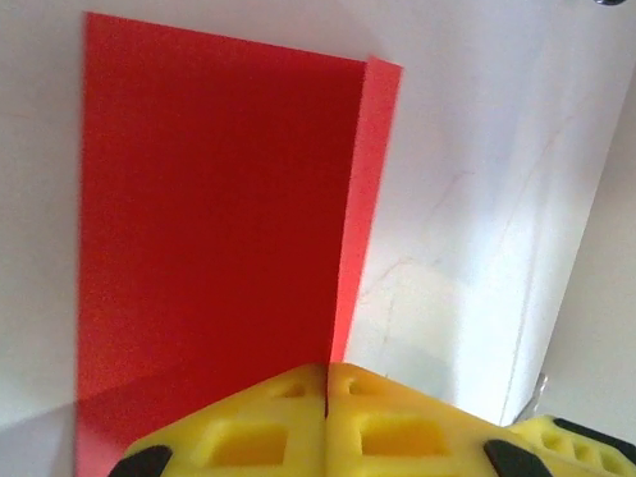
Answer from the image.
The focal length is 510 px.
Input: Guess how far the red paper at pixel [234, 151] is from the lens.
A) 11.0 centimeters B) 5.5 centimeters
Output: A)
Input: Which horizontal and vertical shift centers the end effector on the red paper at pixel [234, 151]?
A) left: 2.0 centimeters, then down: 3.4 centimeters B) left: 2.0 centimeters, then up: 3.4 centimeters C) right: 2.0 centimeters, then up: 3.4 centimeters D) right: 2.0 centimeters, then down: 3.4 centimeters
Output: B)
